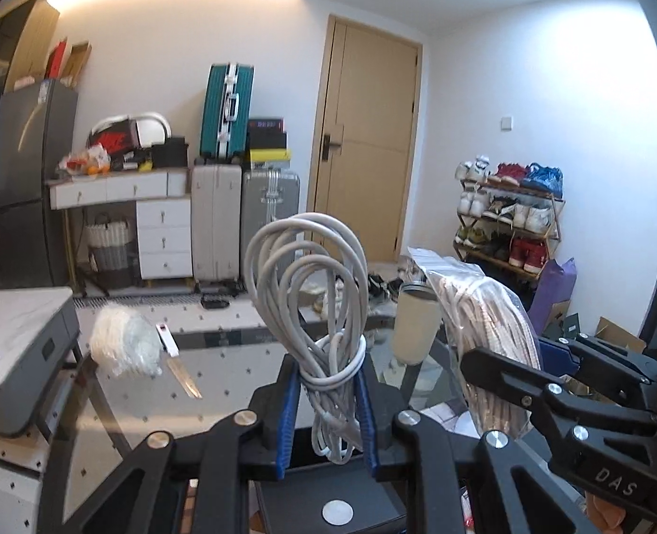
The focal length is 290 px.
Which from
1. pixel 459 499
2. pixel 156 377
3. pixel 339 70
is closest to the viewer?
pixel 459 499

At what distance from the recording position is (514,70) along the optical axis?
4.396ft

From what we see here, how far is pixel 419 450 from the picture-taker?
0.193 feet

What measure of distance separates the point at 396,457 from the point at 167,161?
180.4 centimetres

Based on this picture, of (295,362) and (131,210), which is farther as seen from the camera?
(131,210)

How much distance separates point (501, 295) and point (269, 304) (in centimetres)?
11.2

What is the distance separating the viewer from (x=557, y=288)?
3.478ft

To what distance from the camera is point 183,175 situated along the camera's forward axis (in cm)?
148.3

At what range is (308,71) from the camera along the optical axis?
187.6cm

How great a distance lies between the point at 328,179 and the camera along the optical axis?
224.5 centimetres

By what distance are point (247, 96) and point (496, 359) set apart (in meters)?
1.812

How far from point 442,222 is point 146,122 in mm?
2369

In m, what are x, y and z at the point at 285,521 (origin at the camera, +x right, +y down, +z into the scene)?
(-0.040, 0.233, 0.189)

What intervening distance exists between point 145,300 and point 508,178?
2.164 metres

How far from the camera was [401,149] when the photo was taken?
2.372m

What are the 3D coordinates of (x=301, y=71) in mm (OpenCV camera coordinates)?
(-202, -1503, 1858)

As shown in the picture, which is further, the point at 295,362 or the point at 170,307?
the point at 170,307

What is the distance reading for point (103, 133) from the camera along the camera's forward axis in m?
1.351

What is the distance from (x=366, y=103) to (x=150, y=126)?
1.663 meters

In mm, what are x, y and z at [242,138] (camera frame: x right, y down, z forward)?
(-503, -769, 1555)

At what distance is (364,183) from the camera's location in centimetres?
236.3

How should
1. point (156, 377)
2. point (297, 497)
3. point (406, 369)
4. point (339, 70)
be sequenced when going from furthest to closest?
point (339, 70), point (406, 369), point (156, 377), point (297, 497)

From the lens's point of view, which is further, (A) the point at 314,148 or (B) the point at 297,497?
(A) the point at 314,148
